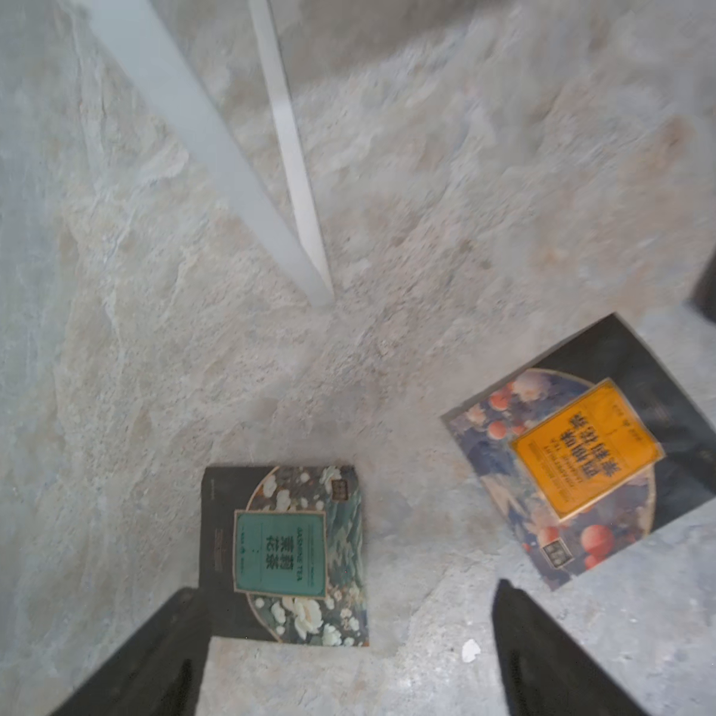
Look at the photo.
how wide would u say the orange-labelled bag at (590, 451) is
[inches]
It's about 3.5 in across.
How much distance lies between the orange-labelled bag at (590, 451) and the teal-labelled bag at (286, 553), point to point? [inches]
approx 5.7 in
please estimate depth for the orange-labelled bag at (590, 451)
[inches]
Its depth is about 6.7 in.
